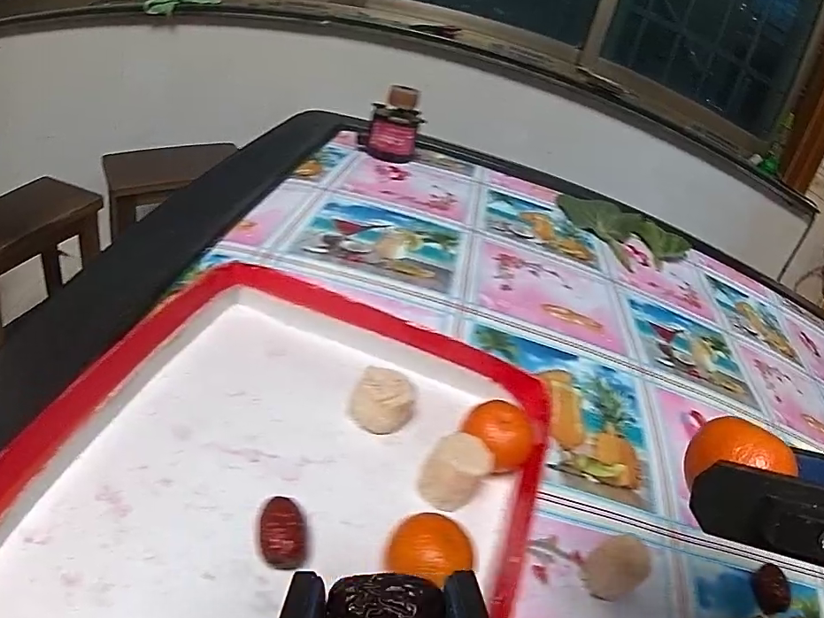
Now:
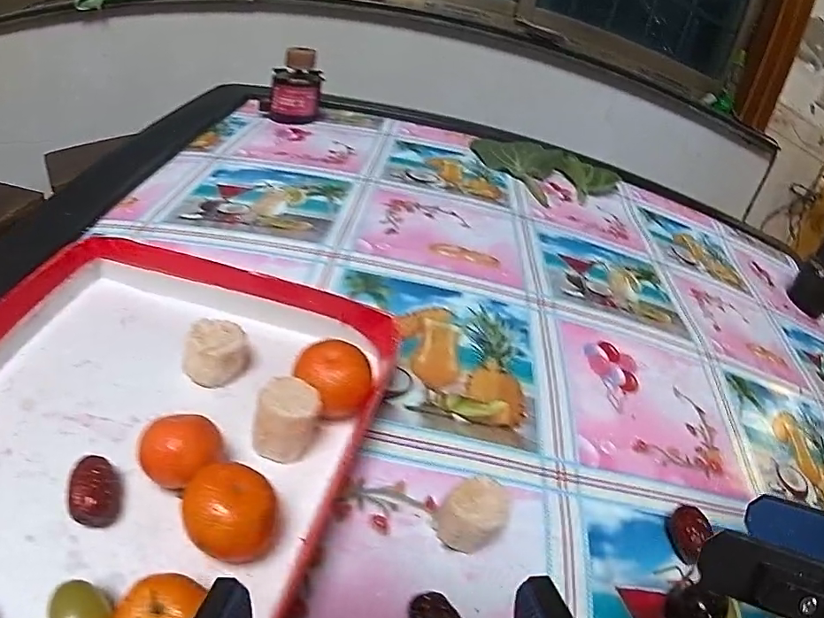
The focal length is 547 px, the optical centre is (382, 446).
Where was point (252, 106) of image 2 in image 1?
[347, 138]
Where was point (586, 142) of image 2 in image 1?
[642, 198]
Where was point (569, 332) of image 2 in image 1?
[666, 400]
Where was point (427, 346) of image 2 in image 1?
[557, 407]
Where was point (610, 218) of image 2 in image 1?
[683, 285]
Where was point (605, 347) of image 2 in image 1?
[696, 416]
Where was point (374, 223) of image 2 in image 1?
[489, 277]
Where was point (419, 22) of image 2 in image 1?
[488, 63]
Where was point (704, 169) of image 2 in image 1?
[746, 228]
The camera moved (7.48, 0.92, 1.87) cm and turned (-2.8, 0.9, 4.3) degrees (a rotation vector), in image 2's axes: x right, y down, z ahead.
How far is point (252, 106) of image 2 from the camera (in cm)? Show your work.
Same point in image 1: (347, 138)
Lens distortion: too large to triangulate
Depth ≈ 57.3 cm
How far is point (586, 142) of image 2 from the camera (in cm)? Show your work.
Same point in image 1: (642, 198)
Lens distortion: too large to triangulate
Depth ≈ 117.2 cm
